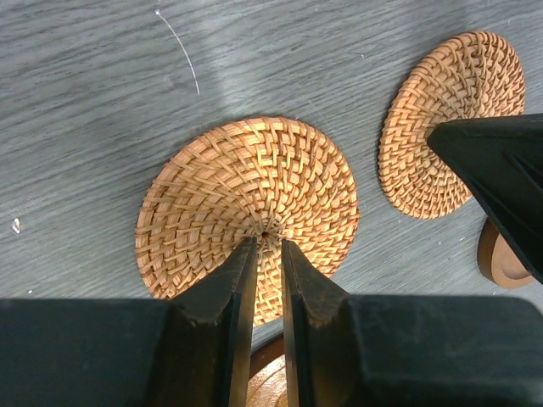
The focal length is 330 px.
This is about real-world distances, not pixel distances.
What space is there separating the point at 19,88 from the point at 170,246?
2.85 inches

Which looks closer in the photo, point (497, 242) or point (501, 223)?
point (501, 223)

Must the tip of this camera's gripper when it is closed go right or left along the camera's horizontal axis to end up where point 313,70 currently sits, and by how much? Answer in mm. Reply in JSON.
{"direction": "right", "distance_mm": 19}

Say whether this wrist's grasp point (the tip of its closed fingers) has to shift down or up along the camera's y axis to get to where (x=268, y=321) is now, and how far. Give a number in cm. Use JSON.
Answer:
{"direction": "down", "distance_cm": 4.8}

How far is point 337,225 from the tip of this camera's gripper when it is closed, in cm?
3.8

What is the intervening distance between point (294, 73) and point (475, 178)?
96 millimetres

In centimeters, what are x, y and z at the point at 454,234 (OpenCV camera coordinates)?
(12.1, 2.0, 22.0)

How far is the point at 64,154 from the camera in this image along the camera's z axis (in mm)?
112

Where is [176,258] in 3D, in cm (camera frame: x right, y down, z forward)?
(-3.9, 2.2, 13.8)

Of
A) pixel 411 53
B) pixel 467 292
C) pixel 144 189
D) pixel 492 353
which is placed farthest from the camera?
pixel 467 292

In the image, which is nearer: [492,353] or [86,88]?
[492,353]

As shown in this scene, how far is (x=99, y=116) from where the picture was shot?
0.111 m

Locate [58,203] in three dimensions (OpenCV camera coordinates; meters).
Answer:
(-0.076, 0.000, 0.117)

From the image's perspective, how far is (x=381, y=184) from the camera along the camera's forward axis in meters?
0.173

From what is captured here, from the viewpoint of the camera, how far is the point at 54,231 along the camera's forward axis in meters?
0.120

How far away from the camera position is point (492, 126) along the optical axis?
0.449ft

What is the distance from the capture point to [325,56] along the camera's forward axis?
134mm

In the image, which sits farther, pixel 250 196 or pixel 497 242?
pixel 497 242

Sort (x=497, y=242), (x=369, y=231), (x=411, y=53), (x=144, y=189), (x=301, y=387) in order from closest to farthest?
(x=301, y=387) → (x=144, y=189) → (x=411, y=53) → (x=369, y=231) → (x=497, y=242)

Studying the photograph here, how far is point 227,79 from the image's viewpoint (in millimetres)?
123

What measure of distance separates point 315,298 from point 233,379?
2.6cm

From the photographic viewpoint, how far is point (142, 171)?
124 millimetres

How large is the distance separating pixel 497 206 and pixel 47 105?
7.06 inches

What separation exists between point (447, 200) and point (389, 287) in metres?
0.065

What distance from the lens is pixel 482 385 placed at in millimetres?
30

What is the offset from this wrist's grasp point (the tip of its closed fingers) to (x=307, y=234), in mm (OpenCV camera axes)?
(19, -3, 10)

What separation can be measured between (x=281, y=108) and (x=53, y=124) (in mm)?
81
